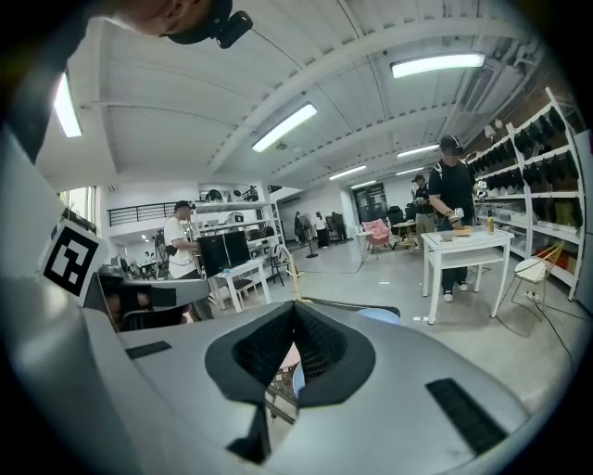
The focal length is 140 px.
1. Please report the distance between the lens and the surface at (x=384, y=232).
A. 7.16 metres B. 0.76 metres C. 3.38 metres D. 1.60 metres
C. 3.38 metres
2. What distance separates the surface at (x=219, y=247) from the camera?
A. 1.63 metres B. 0.88 metres
A. 1.63 metres
3. which one closer to camera, the surface at (x=198, y=155) or the surface at (x=342, y=137)?
A. the surface at (x=198, y=155) B. the surface at (x=342, y=137)
A. the surface at (x=198, y=155)
4. Compute the depth of the surface at (x=239, y=115) in camera coordinates.
A. 3.07 metres B. 0.82 metres C. 1.59 metres D. 0.42 metres
C. 1.59 metres
5. Find the distance between the surface at (x=268, y=270) and the camera.
A. 12.92 metres B. 3.33 metres C. 6.55 metres
B. 3.33 metres
